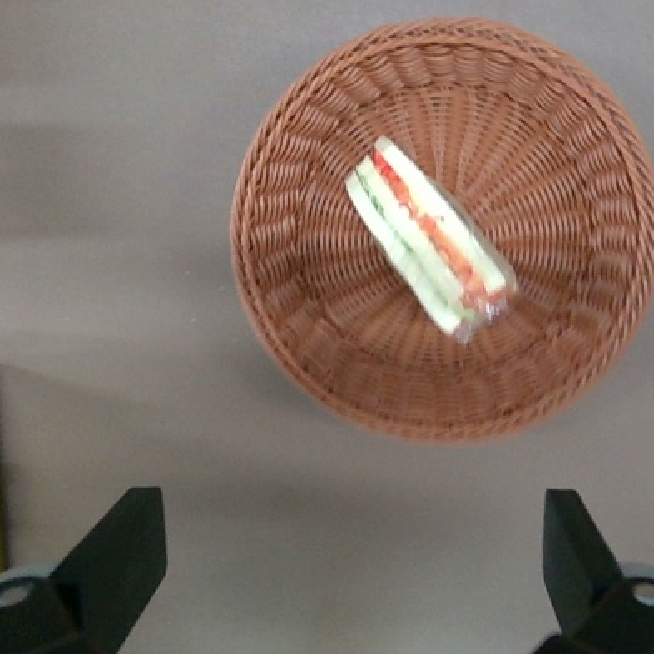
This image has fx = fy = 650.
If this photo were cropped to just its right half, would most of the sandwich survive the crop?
Yes
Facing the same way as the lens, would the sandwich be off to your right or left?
Right
